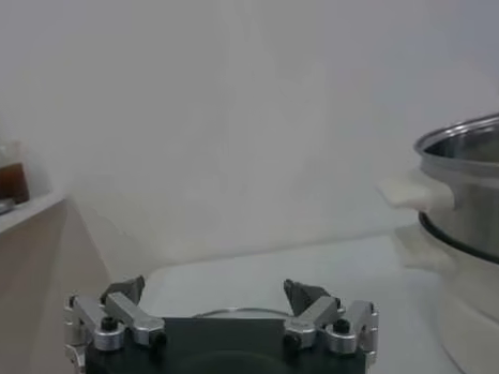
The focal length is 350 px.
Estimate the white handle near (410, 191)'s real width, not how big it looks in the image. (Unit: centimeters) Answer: 6.2
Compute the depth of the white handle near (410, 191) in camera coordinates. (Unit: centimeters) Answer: 29.9
